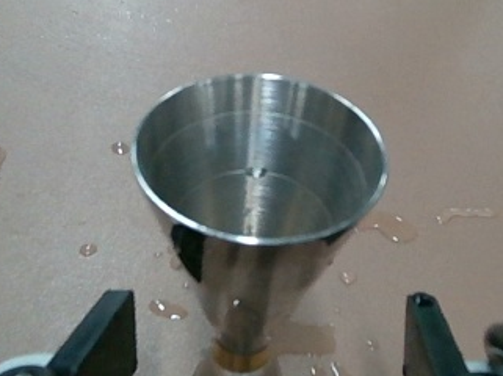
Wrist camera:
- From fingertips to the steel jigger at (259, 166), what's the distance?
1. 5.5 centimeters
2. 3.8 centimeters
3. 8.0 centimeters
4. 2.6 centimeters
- 1
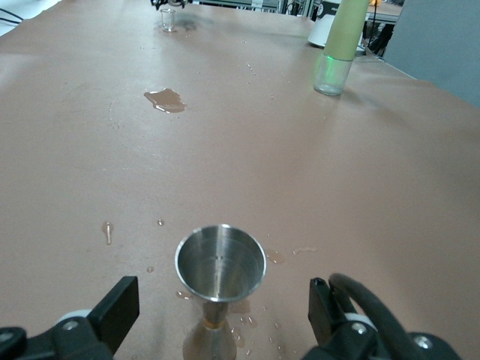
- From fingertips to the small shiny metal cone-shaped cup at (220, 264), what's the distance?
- 1.9 centimeters
